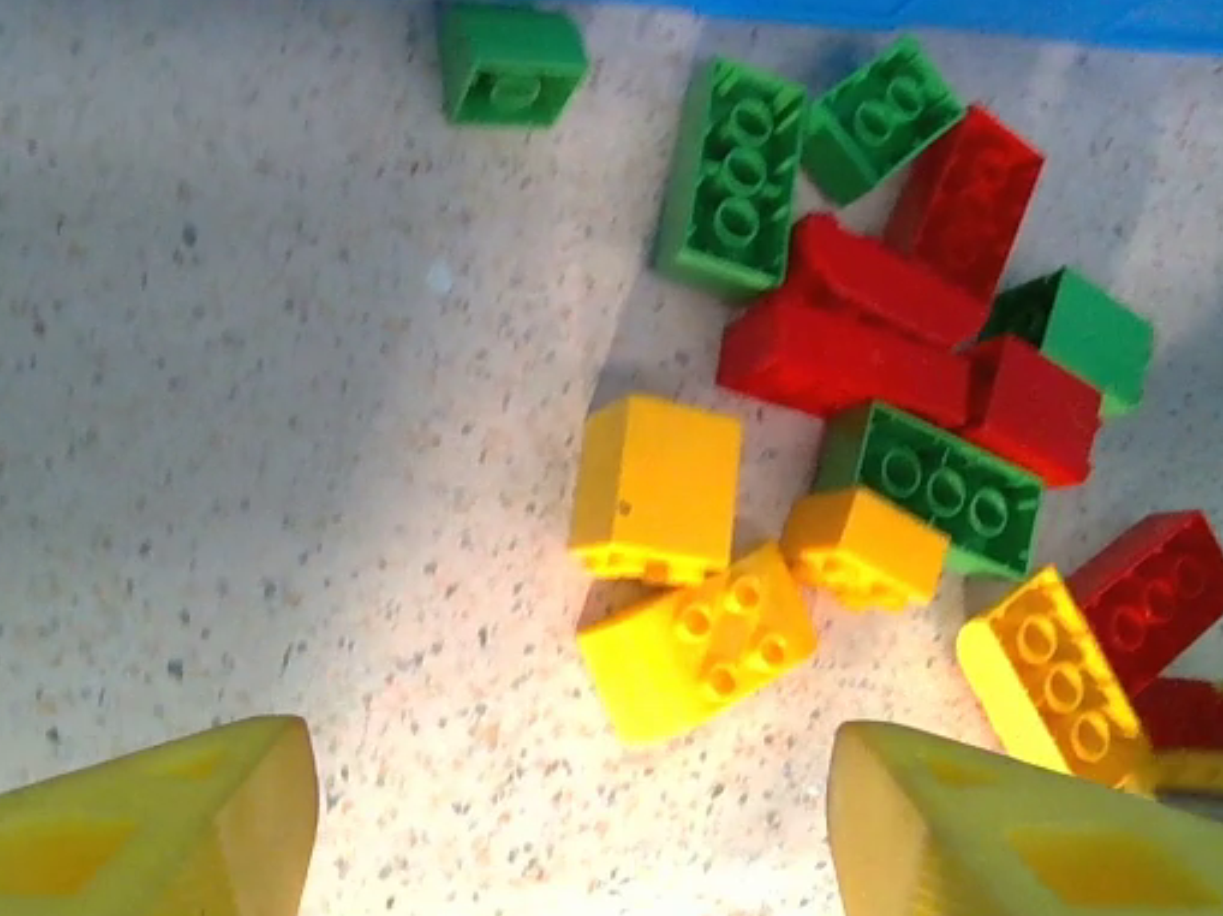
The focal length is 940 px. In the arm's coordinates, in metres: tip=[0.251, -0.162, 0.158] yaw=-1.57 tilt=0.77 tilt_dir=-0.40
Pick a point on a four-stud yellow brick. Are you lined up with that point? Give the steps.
Four-stud yellow brick: pixel (854, 546)
Where the gripper would land if lowered vertically: (362, 692)
Gap right in the image ~ 0.120 m
Gap up in the image ~ 0.037 m
Image right, in the arm's axes = (cos(yaw), sin(yaw)) = (cos(-1.57), sin(-1.57)) = (0.001, -1.000)
Image up, in the arm's axes = (-sin(yaw), cos(yaw)) = (1.000, 0.001)
Move = gap right * image right + gap up * image up = 0.120 * (0.001, -1.000) + 0.037 * (1.000, 0.001) = (0.037, -0.120) m
Target = tip + move = (0.251, -0.162) + (0.037, -0.120) = (0.288, -0.282) m
Distance to move = sqrt(0.037**2 + (-0.120)**2) = 0.126 m
Lined up (within 0.02 m)? 0.126 >= 0.02, so no
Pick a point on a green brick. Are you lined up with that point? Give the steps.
Green brick: pixel (726, 229)
Where the gripper would land if lowered vertically: (362, 692)
Gap right in the image ~ 0.094 m
Gap up in the image ~ 0.128 m
Image right, in the arm's axes = (cos(yaw), sin(yaw)) = (cos(-1.57), sin(-1.57)) = (0.001, -1.000)
Image up, in the arm's axes = (-sin(yaw), cos(yaw)) = (1.000, 0.001)
Move = gap right * image right + gap up * image up = 0.094 * (0.001, -1.000) + 0.128 * (1.000, 0.001) = (0.128, -0.094) m
Target = tip + move = (0.251, -0.162) + (0.128, -0.094) = (0.379, -0.256) m
Distance to move = sqrt(0.128**2 + (-0.094)**2) = 0.159 m
Lined up (within 0.02 m)? 0.159 >= 0.02, so no
